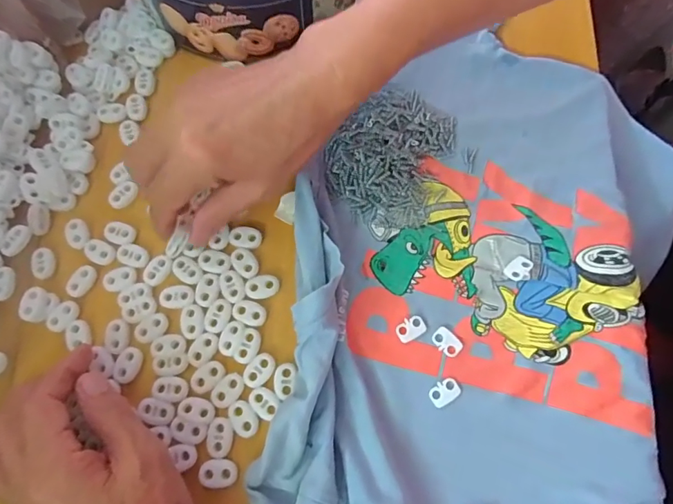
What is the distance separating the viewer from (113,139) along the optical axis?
355 millimetres

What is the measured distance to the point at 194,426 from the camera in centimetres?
28.0

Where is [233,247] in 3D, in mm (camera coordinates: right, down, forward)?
(-70, -3, 313)

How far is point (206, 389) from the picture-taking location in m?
0.287

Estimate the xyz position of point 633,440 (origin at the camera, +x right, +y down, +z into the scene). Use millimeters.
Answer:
(172, 110, 273)

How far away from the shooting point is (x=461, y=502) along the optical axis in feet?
0.877

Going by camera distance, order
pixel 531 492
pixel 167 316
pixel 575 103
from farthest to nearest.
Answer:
pixel 575 103, pixel 167 316, pixel 531 492

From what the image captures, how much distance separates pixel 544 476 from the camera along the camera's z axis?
27.1cm

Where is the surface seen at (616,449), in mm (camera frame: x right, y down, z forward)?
(162, 114, 272)

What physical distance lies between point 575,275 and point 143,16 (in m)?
0.378

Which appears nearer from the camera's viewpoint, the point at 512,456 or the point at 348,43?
the point at 348,43

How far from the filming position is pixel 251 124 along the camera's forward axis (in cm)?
24.0

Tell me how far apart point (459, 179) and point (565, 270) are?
0.301 ft

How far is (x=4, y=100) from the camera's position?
322 mm

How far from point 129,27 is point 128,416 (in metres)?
0.296

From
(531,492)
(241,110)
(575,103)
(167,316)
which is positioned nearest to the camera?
(241,110)

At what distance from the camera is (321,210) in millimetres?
304

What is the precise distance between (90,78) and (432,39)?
26.2cm

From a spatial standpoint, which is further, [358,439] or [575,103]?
[575,103]

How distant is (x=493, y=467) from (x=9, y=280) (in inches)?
13.00

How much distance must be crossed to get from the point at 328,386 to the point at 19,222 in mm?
245

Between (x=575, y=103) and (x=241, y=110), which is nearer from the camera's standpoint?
(x=241, y=110)

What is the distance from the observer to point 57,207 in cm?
32.5
